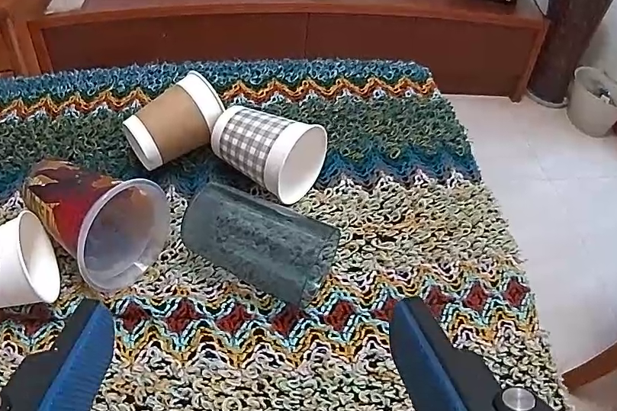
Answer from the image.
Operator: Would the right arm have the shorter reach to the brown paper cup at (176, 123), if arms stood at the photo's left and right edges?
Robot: No.
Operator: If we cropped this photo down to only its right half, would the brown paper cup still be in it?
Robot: No.
